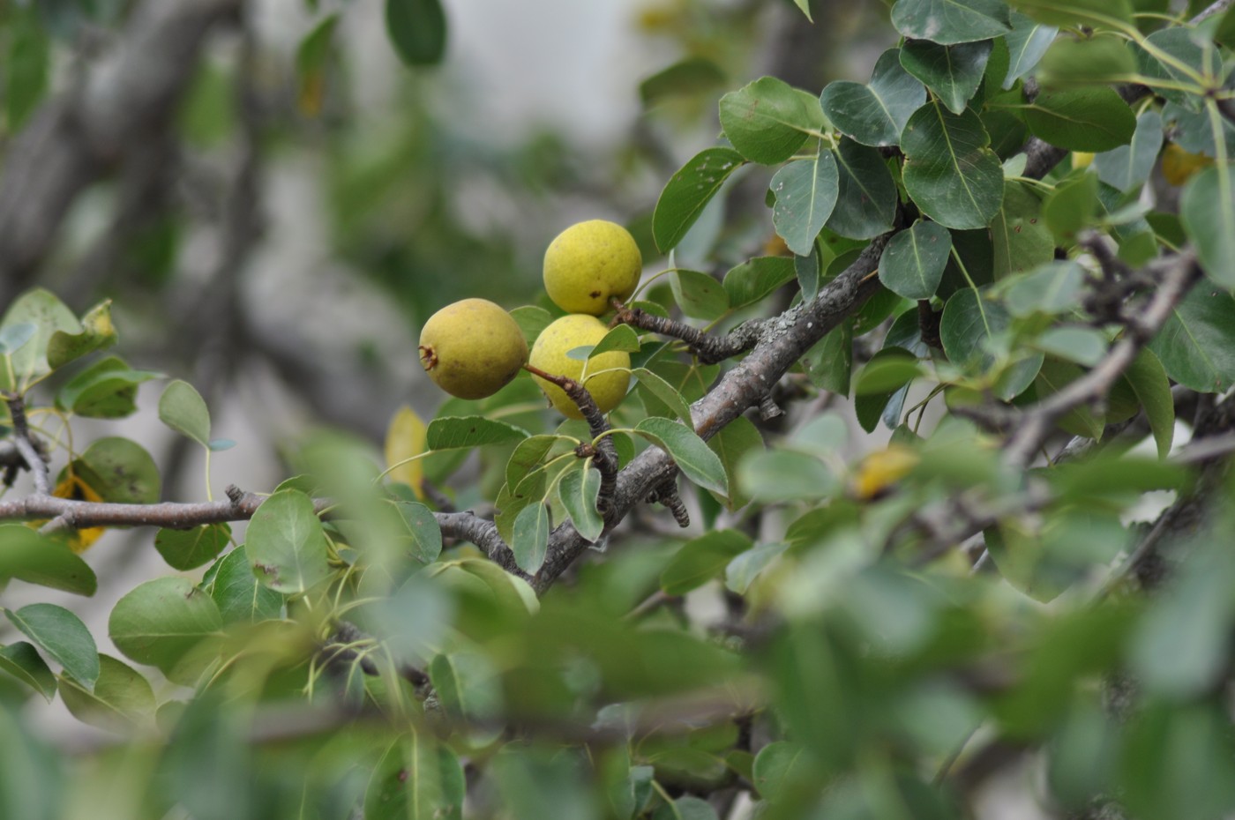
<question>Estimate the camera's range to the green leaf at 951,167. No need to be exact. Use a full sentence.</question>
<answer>Seen from the camera, the green leaf at 951,167 lies at a depth of 0.44 meters.</answer>
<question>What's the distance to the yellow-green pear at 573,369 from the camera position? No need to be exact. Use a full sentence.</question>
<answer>The distance between the lens and the yellow-green pear at 573,369 is 0.47 meters.</answer>
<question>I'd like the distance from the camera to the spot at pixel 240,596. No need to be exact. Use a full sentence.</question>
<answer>The picture puts the spot at pixel 240,596 at a depth of 0.44 meters.</answer>
